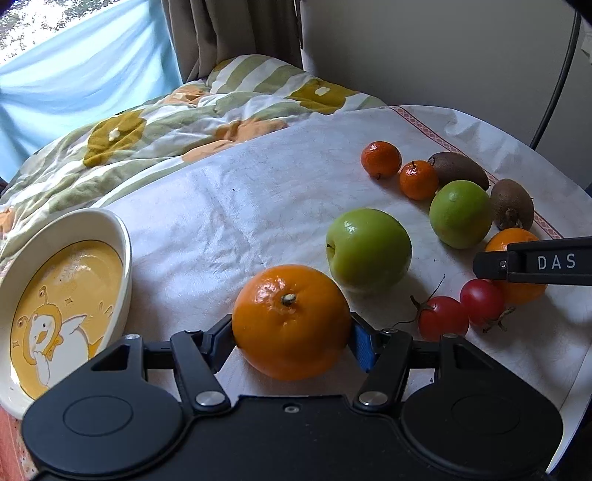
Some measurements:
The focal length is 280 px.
> At which pixel can you see the flowered quilt, and how far away, in centimeters? Write "n/a" for anything that's not in the picture.
(155, 129), 65.5 centimeters
> How far apart are the spot at pixel (497, 369) and the spot at pixel (72, 218) in real space, point to point?
Estimated: 32.0 centimeters.
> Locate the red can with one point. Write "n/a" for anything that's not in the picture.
n/a
